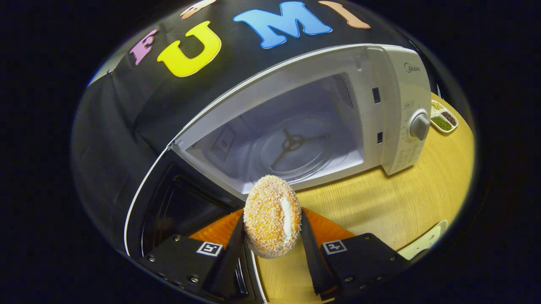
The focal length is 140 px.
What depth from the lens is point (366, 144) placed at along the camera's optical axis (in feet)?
0.58

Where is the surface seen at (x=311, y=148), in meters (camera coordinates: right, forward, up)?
(0.091, 0.293, 0.017)

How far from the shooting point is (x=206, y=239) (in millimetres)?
73

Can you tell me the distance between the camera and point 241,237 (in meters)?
0.10

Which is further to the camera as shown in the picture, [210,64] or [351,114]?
[210,64]

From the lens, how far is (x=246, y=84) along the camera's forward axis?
0.13 m

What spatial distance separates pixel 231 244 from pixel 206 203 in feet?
0.51

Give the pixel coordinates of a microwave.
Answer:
(397, 105)

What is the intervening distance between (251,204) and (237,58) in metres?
0.58

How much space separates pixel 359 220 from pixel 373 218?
0.03 metres

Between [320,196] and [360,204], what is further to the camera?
[320,196]

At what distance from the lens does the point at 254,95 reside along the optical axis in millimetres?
136

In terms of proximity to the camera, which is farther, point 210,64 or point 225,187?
point 210,64

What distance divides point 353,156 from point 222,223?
241mm

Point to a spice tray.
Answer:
[443, 120]

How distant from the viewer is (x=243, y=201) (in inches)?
10.87

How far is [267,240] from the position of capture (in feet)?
0.31

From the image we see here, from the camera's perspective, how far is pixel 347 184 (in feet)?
0.76

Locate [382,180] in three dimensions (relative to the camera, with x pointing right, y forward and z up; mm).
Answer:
(216, 192, -55)
